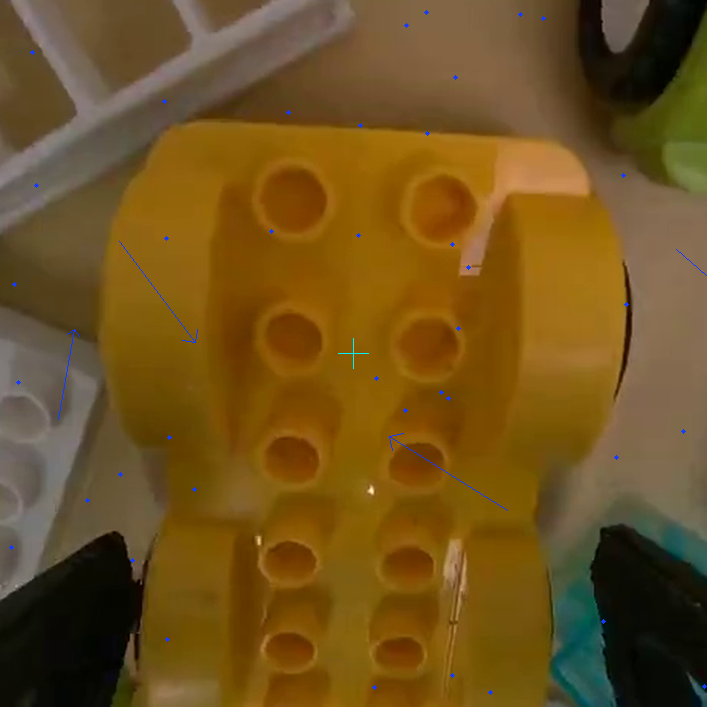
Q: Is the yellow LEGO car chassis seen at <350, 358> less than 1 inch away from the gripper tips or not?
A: Nope.
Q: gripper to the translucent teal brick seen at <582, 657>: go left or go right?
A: right
